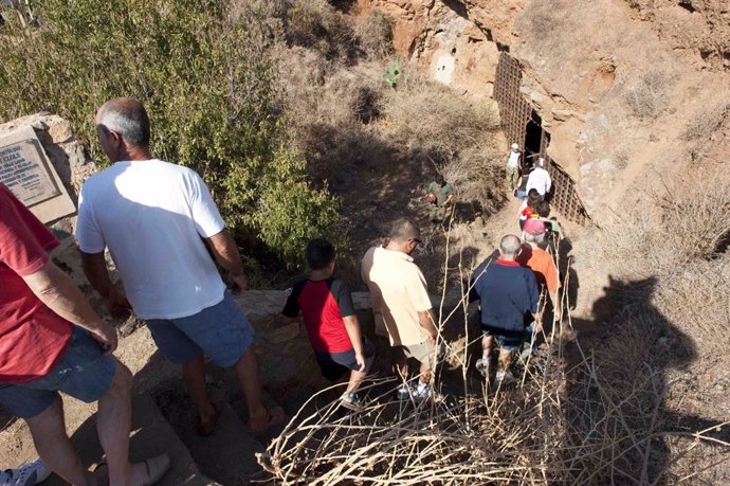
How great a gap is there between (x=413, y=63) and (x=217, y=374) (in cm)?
1116

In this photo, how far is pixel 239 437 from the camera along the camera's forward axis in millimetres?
2566

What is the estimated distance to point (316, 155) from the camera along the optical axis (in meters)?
9.62

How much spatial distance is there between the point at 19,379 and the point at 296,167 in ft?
13.5

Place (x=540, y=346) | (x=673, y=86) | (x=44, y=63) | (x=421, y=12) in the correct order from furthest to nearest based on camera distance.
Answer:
1. (x=421, y=12)
2. (x=673, y=86)
3. (x=44, y=63)
4. (x=540, y=346)

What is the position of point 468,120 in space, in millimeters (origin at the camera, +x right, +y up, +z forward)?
(2070, 2462, 10094)

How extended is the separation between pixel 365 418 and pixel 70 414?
5.19ft

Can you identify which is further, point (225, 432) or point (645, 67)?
point (645, 67)

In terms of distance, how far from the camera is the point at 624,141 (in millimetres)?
6613

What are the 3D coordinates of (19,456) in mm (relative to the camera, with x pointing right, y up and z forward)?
(-1751, -1084, 2551)

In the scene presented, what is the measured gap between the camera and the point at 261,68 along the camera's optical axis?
20.4 ft

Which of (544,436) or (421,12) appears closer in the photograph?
(544,436)

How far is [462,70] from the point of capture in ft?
37.7

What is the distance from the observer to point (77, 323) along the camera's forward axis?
170cm

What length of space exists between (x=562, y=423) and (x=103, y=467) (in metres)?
1.93

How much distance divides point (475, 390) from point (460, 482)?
2226 mm

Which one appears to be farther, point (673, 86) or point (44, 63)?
point (673, 86)

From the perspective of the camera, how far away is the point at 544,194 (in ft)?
24.4

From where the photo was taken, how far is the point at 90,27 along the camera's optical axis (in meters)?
5.31

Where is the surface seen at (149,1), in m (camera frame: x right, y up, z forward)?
(-2.37, 2.66, 5.54)

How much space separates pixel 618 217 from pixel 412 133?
200 inches

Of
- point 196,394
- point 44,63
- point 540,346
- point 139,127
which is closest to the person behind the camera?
point 139,127

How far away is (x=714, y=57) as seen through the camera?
606cm
